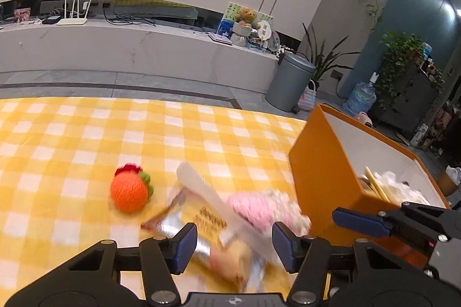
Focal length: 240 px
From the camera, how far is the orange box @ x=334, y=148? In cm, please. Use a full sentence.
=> Measured from the camera, the orange box @ x=334, y=148 is 29.0 centimetres away.
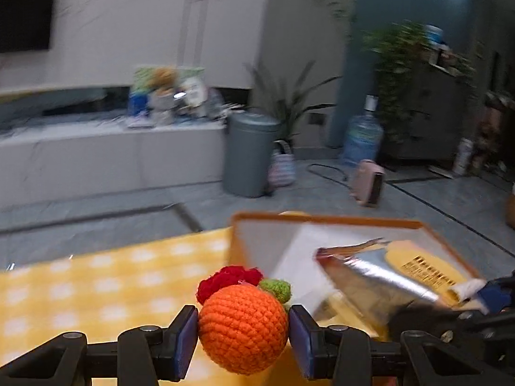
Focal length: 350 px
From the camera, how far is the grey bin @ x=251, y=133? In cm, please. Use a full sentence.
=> Measured from the camera, the grey bin @ x=251, y=133 is 162.7 centimetres away.
